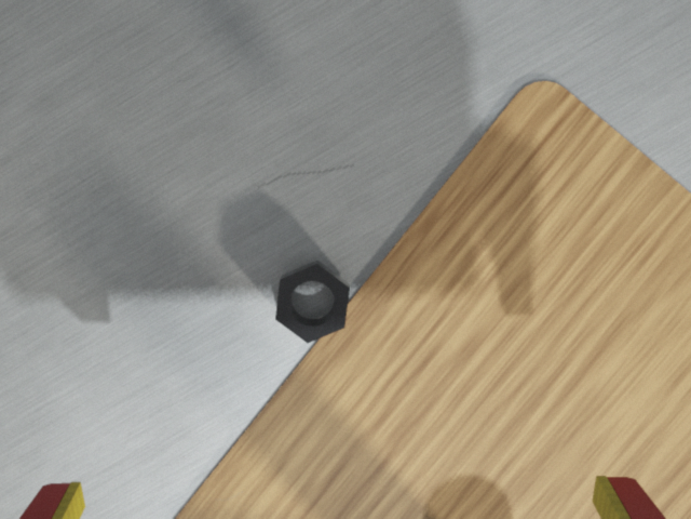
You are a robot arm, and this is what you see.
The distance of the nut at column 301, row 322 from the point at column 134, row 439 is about 0.06 m.
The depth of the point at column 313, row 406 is 0.19 m.
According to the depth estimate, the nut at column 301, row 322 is 0.18 m from the camera.
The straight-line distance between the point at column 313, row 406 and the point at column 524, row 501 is 0.07 m.
